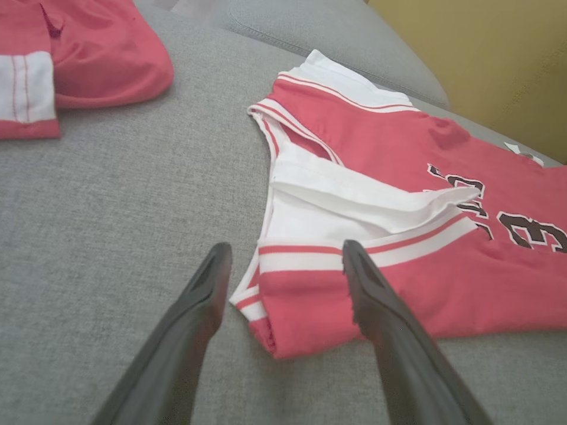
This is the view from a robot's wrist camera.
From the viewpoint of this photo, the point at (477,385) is 5.9 in away.
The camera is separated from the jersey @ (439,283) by 6.3 in.
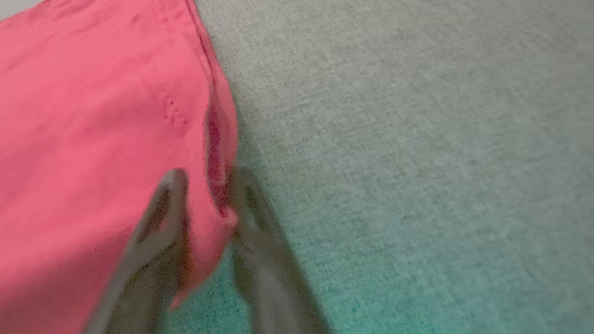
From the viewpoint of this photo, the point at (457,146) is 5.7 in away.
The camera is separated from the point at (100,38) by 7.6 in.
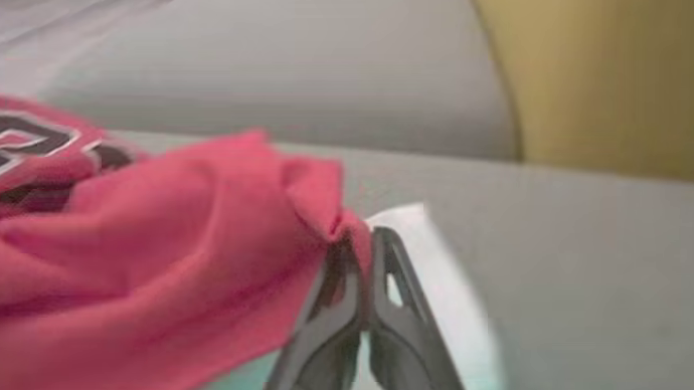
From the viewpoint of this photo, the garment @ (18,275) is 5.2 in away.
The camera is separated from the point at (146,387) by 5.1 in.
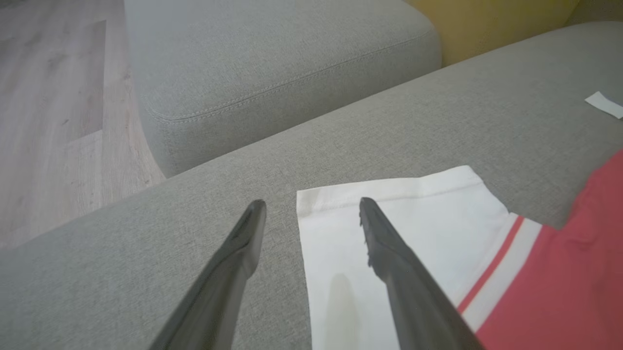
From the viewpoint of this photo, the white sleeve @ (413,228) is 6.2 in away.
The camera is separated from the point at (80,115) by 34.7 in.
